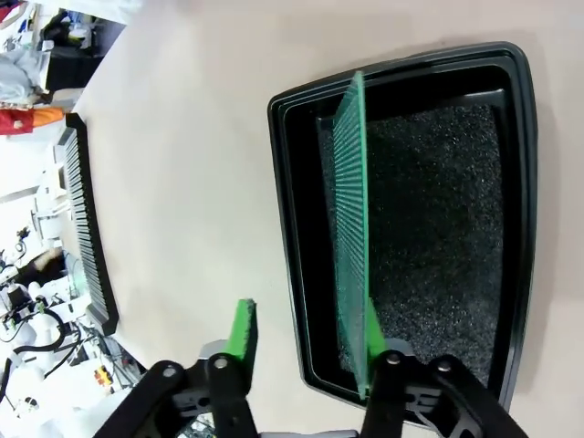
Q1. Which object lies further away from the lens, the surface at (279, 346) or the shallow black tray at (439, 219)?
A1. the surface at (279, 346)

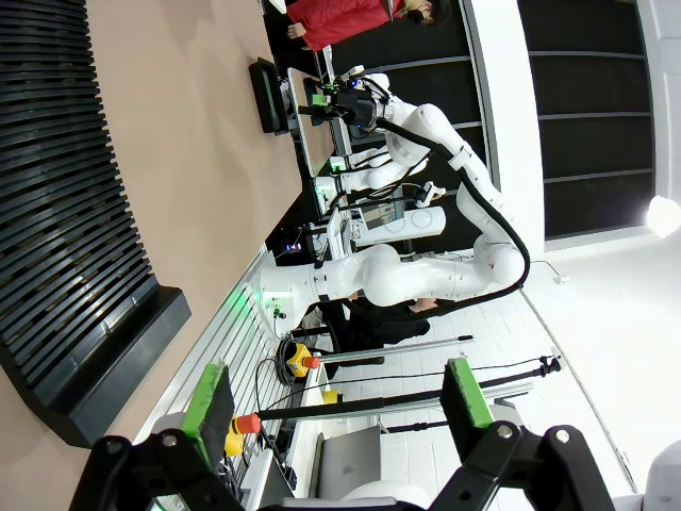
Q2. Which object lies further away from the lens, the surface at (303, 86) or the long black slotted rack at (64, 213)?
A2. the surface at (303, 86)

